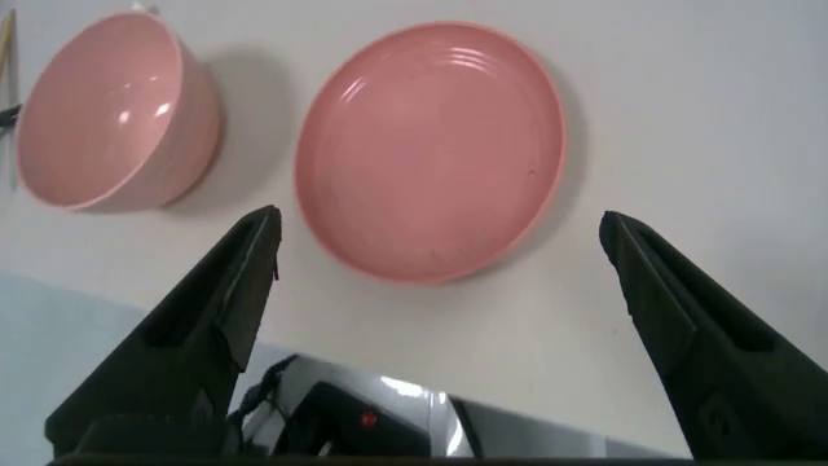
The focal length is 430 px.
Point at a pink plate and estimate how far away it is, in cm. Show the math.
Position in the image: (430, 157)
Edge pixels: (378, 276), (482, 28)
Span in pixels = √((482 − 378)² + (276 − 28)²) = 269 px
Physical span ≈ 18.4 cm
Depth = focal length × physical span / span in pixels = 430 × 18.4 / 269 = 29.4 cm
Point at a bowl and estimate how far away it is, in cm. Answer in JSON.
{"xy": [119, 121], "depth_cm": 35.5}
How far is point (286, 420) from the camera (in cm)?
97.8
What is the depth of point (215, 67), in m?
0.370
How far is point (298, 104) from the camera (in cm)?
33.3
